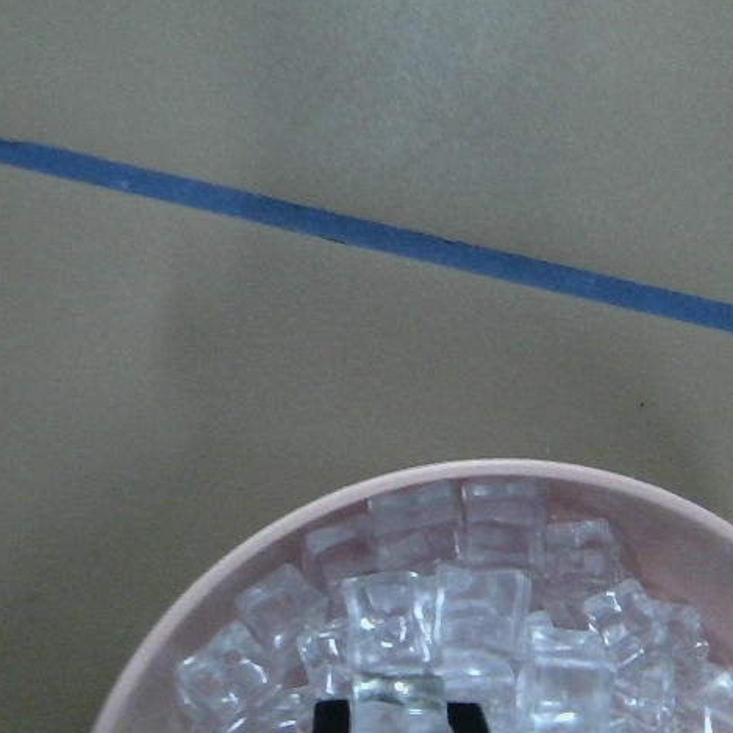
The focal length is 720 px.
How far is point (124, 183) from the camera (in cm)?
26.2
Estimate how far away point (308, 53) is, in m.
0.26
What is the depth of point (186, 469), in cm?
26.2
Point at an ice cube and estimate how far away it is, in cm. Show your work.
Location: (482, 604)
Edge pixels: (436, 605), (525, 614)
Size in the image = sqrt((525 - 436)^2 + (614 - 605)^2) = 89 px
True size: about 2.6 cm
Distance from the camera = focal length * true size / size in the image = 720 * 2.6 / 89 = 21.0 cm
